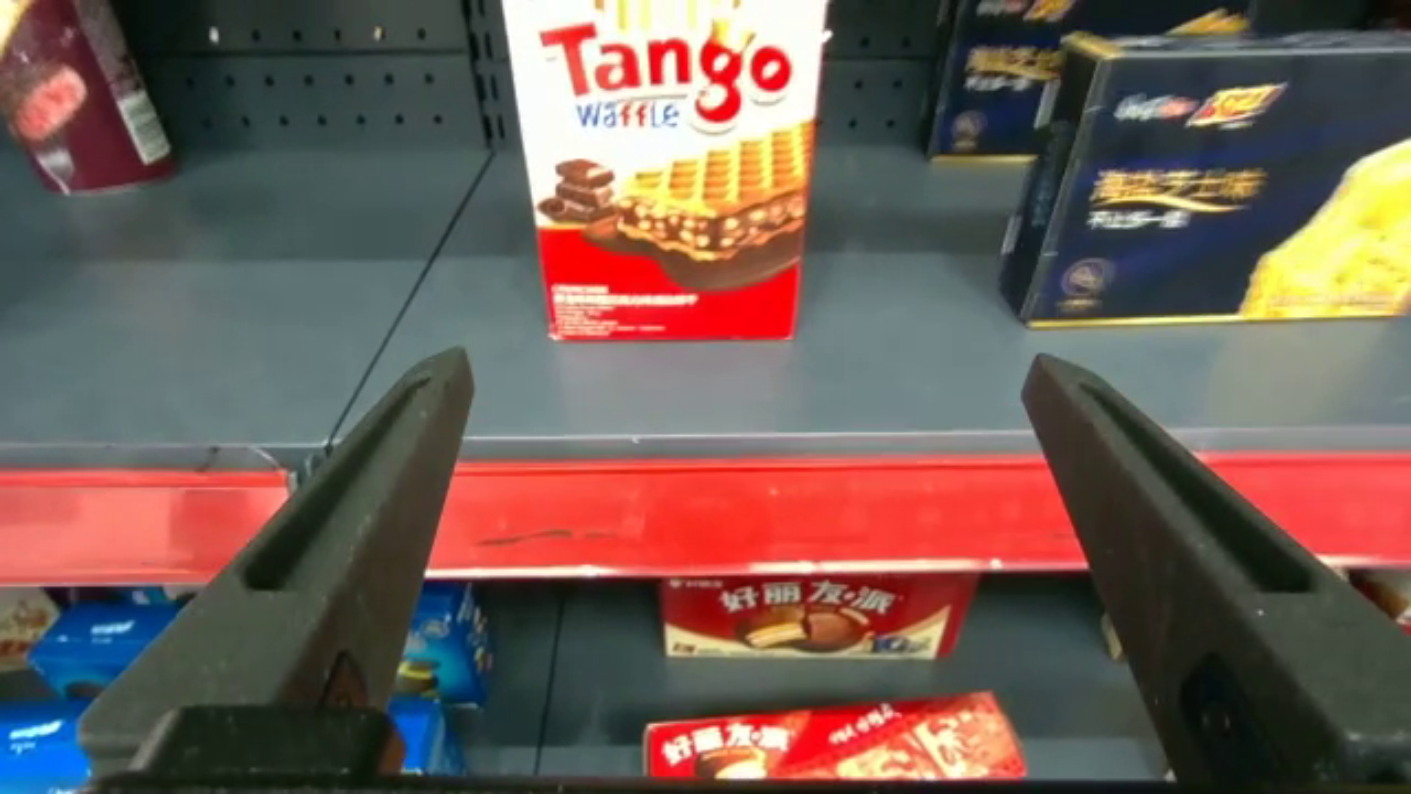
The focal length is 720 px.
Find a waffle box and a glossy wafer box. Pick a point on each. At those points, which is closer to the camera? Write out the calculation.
Waffle box: pixel (664, 84), depth ≈ 22.6 cm
Glossy wafer box: pixel (777, 616), depth ≈ 58.1 cm
Compare the depths: 22.6 < 58.1
Closer: waffle box
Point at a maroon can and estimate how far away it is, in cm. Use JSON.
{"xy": [76, 102], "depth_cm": 37.8}
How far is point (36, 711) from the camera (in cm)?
45.9
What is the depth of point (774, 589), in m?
0.56
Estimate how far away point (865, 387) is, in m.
0.26
